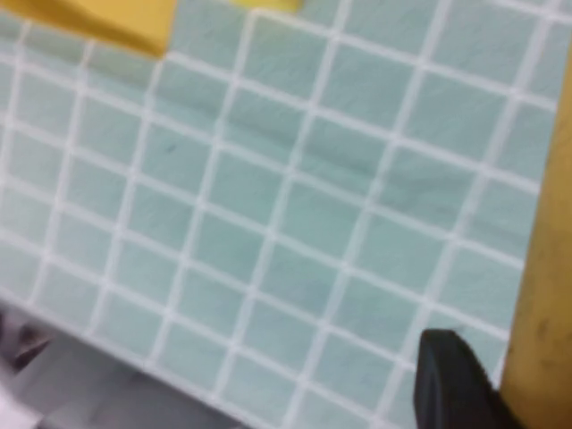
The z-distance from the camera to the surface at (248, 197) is 317 millimeters.
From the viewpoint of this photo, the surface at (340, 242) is 304 millimeters away.
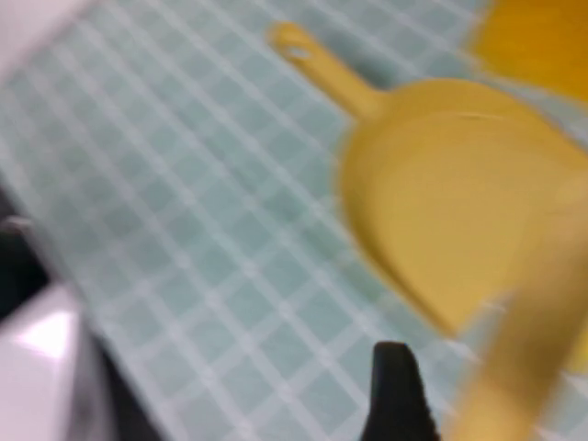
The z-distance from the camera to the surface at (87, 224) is 513 millimeters.
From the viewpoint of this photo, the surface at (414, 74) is 514 millimeters away.
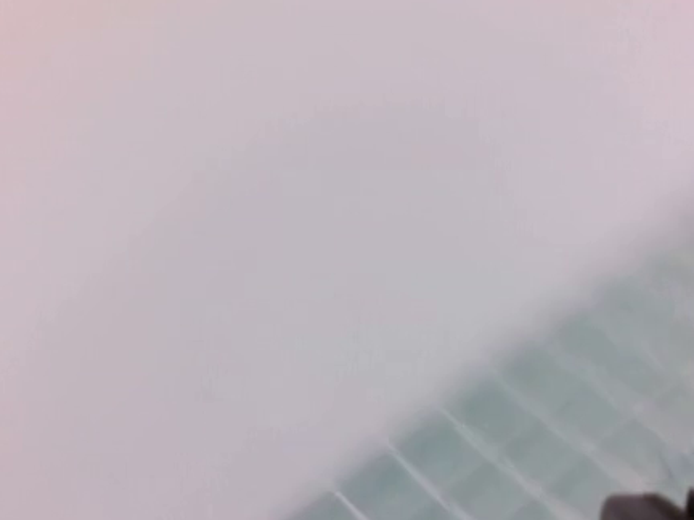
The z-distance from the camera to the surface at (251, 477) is 564 millimeters.
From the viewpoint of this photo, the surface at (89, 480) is 473 millimeters away.
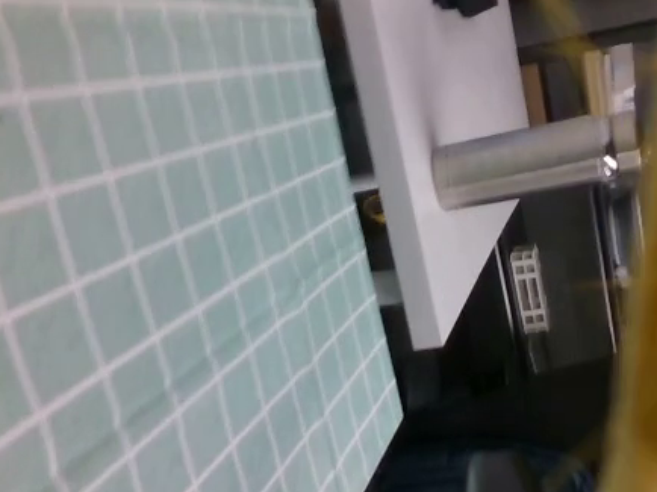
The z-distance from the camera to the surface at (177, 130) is 503 millimeters.
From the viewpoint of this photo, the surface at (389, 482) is 1590 millimeters away.
